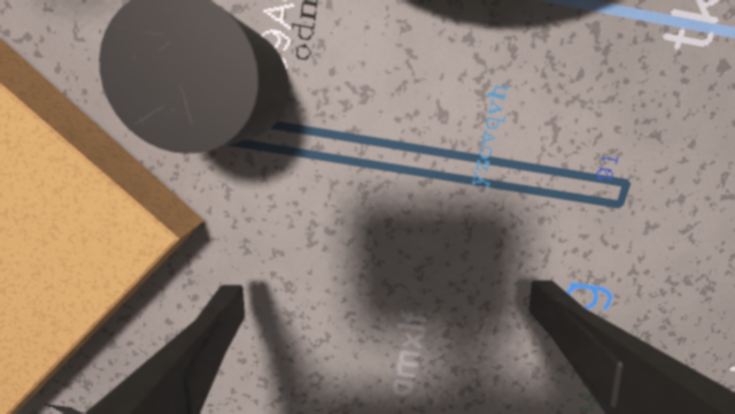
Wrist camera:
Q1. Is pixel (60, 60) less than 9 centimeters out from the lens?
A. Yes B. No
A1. B

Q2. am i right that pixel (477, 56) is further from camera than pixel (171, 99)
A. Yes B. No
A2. A

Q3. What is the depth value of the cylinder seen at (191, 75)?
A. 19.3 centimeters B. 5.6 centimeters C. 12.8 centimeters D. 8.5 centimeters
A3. D

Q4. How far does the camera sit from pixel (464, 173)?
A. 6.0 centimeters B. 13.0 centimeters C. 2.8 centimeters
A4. B

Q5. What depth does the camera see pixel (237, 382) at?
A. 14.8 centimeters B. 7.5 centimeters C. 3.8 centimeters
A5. A

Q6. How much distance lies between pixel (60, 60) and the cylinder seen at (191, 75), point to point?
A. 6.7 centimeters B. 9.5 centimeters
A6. A

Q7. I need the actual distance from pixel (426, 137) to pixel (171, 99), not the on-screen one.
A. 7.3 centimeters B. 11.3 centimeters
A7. A

